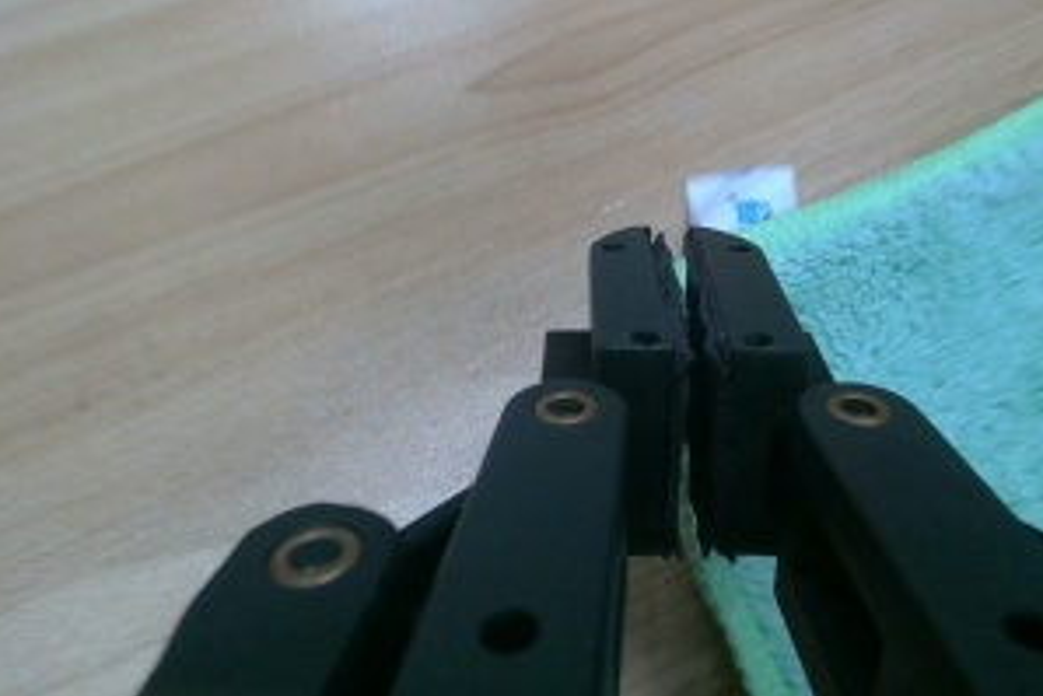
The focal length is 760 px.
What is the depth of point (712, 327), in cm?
9.0
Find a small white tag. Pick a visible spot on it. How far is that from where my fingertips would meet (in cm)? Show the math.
Where the fingertips would meet: pixel (684, 355), depth ~ 11.4 cm
Small white tag: pixel (740, 197), depth ~ 14.7 cm
Ahead = object depth - fingertip depth = 14.7 - 11.4 = 3.3 cm
Right of the fingertips ~ 1.4 cm
Down from the fingertips ~ -2.8 cm
Straight-line distance = sqrt(ahead**2 + right**2 + down**2) = sqrt(3.3**2 + 1.4**2 + (-2.8)**2) = 4.5 cm
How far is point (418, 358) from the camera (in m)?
0.13
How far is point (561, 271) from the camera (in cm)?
13.6
